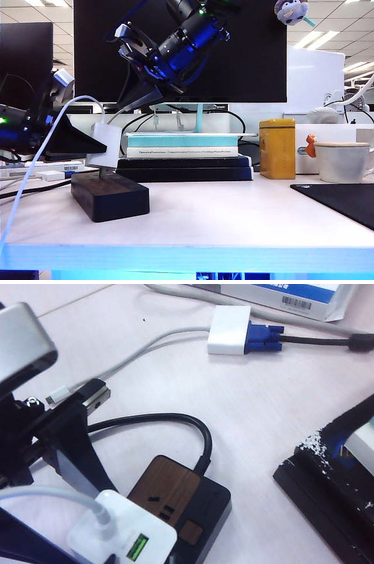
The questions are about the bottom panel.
For a straight-on approach to the blue plug @ (261, 337), shift the end effector 9.5 cm to the right and 1.0 cm up.
The sideways correction needed to align the end effector with the charger @ (123, 549) is 1.7 cm to the left.
In the gripper's forward direction, the gap from the tips to the charger @ (123, 549) measures 4.1 cm.
The forward offset of the blue plug @ (261, 337) from the gripper's fingertips along the gripper's pointing direction is 26.4 cm.
